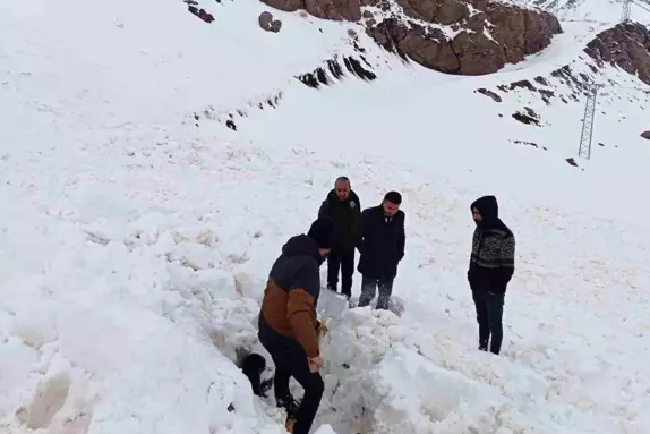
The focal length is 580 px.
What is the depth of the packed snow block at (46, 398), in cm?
360.9
